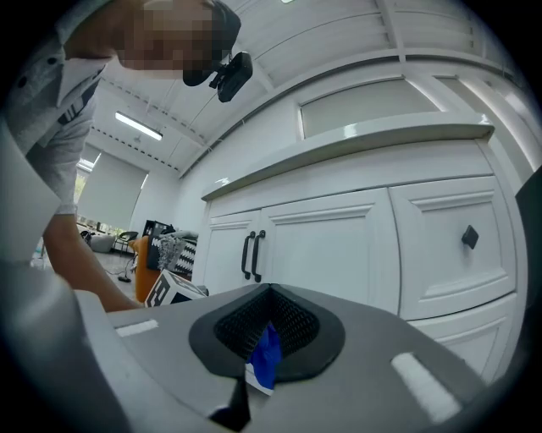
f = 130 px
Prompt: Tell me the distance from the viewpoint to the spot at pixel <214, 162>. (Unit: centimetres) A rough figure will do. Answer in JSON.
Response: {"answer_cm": 211}

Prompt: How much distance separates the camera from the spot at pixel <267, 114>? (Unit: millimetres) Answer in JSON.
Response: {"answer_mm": 1593}

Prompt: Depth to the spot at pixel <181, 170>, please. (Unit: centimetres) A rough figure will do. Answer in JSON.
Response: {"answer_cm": 343}

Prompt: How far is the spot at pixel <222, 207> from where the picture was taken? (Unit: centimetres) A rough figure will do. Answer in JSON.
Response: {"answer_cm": 46}

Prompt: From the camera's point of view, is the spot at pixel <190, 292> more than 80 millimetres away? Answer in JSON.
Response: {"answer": true}

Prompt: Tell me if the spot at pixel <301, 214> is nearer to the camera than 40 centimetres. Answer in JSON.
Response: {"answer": true}

